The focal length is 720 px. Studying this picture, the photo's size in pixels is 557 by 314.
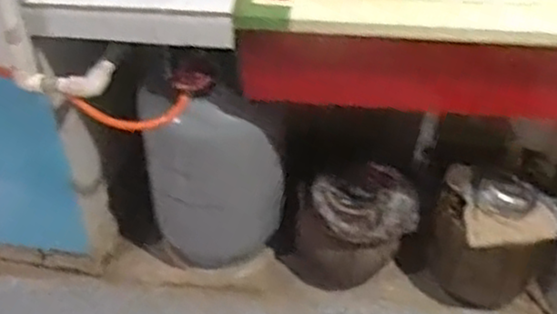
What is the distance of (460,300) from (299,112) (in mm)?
620

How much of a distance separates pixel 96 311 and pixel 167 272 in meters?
0.193

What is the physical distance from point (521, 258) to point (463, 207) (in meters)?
0.250

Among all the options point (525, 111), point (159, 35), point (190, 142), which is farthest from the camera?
point (525, 111)

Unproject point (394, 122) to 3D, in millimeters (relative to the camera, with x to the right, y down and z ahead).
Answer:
(255, -78, 1623)

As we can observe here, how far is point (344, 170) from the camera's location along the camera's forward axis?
5.397 ft

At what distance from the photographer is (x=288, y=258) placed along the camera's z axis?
5.766 ft

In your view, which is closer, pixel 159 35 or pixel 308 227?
pixel 159 35

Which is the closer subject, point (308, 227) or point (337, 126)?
point (337, 126)

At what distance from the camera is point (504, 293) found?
5.599ft

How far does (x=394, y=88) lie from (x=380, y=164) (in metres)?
0.188

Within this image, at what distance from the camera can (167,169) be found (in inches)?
61.20

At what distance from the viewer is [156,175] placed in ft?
5.146

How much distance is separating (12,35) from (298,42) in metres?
0.513

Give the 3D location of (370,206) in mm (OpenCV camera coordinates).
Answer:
(202, 108, 1626)

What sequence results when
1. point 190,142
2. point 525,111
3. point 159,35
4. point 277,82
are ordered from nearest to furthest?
point 159,35, point 277,82, point 190,142, point 525,111

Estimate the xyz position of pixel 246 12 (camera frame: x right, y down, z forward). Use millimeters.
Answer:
(-52, -232, 1144)

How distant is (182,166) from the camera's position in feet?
5.095

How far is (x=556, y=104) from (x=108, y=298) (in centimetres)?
113.3

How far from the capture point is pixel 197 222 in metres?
1.707

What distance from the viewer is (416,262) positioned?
1810 mm

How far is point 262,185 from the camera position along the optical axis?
163.2 cm

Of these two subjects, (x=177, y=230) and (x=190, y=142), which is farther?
(x=177, y=230)
